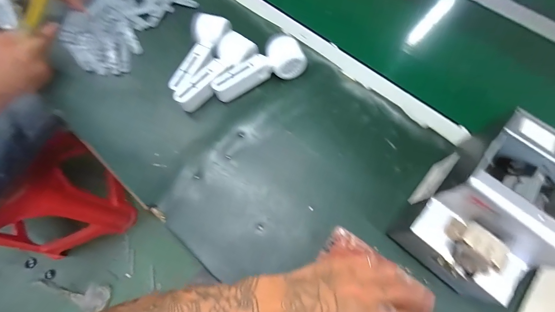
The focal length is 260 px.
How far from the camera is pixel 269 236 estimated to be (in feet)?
1.313

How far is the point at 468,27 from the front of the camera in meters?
0.970

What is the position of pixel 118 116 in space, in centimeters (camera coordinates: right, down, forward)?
(-27.9, -7.0, 46.5)

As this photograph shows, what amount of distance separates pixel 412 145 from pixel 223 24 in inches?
15.37

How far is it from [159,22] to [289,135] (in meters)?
0.373

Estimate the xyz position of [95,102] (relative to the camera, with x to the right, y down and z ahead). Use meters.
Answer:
(-0.323, -0.095, 0.471)

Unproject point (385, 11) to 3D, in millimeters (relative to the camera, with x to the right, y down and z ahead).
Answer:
(445, -596, 1094)

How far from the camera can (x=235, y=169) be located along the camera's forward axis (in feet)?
1.430

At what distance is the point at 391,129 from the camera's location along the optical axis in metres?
0.456

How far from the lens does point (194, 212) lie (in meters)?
0.406

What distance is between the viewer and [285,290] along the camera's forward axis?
29.2cm

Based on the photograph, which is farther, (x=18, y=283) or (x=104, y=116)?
(x=18, y=283)

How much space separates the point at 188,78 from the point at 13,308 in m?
1.290

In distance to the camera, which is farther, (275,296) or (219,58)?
(219,58)

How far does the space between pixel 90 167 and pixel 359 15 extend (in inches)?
46.34

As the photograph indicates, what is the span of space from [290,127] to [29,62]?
1.492ft

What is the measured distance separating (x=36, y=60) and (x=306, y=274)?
1.857ft

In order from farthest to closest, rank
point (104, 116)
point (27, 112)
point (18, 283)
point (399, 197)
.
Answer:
point (18, 283) → point (27, 112) → point (104, 116) → point (399, 197)

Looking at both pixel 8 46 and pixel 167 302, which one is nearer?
pixel 167 302

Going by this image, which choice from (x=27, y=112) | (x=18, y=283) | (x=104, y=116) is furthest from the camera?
(x=18, y=283)

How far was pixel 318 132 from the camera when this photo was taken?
448 millimetres

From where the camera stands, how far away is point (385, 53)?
130.4 centimetres

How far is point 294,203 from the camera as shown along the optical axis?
1.363ft
